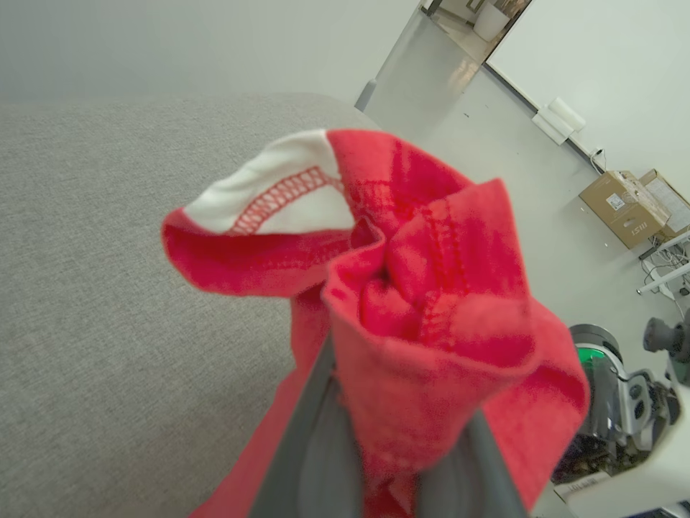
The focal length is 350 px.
how far away is the spot at <197, 157> from the camera in this shot
Give it in metres. No need to be exact. Answer: About 0.3 m from the camera.
From this vantage point, how far off is the spot at <634, 123>, in metres? No need to be exact. Answer: I'd say 2.6 m.
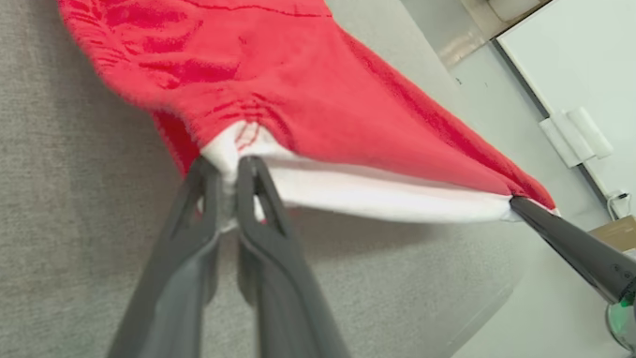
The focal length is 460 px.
how far away is the spot at <563, 136> from the camera in this shot
Give it in metres. No need to be exact. Answer: About 3.4 m from the camera.
From this vantage point, how far off is the spot at <496, 289>, in metres? No need to be exact. Answer: I'd say 0.4 m.
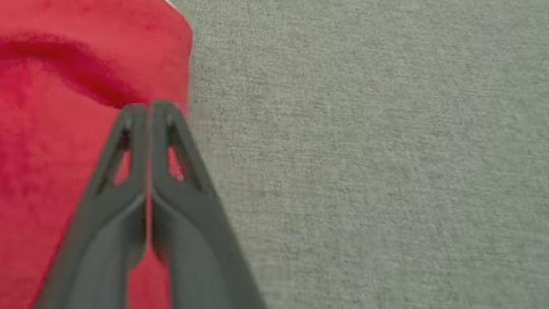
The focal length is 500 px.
how far away is the spot at <449, 164> from the camera in this shot
Give it in metres. No need to be exact. Answer: About 0.2 m from the camera.
From this vantage point, how far off is the spot at <281, 176>, in metres? No need to be exact. Answer: I'd say 0.2 m.
